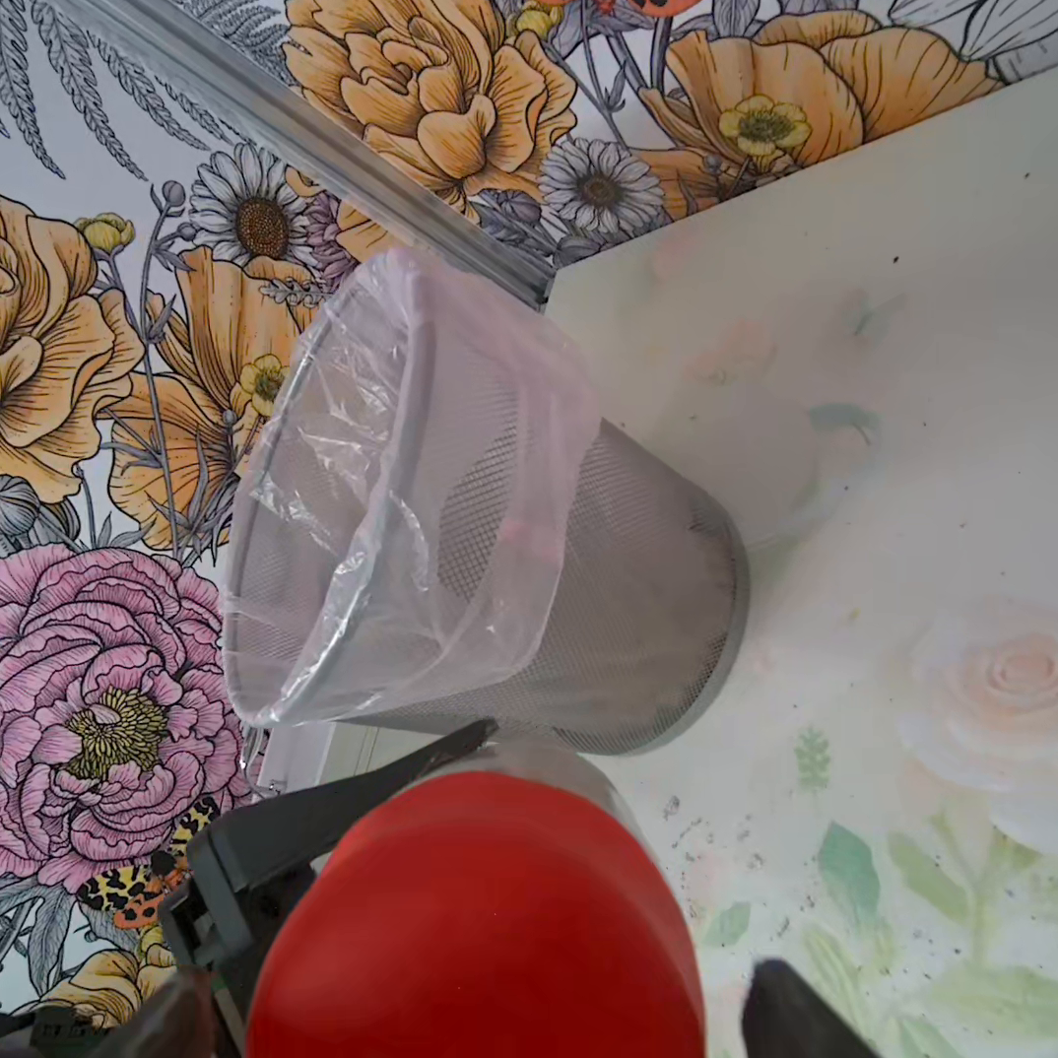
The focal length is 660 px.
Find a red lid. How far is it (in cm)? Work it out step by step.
Location: (478, 1031)
Edge pixels: (261, 975), (696, 975)
Size in the image = 696 - 261 = 435 px
Physical size ≈ 5.7 cm
Distance from the camera = focal length * physical size / size in the image = 660 * 5.7 / 435 = 8.6 cm
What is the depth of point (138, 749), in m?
0.686
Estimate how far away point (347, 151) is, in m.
0.667
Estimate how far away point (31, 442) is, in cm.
59.9
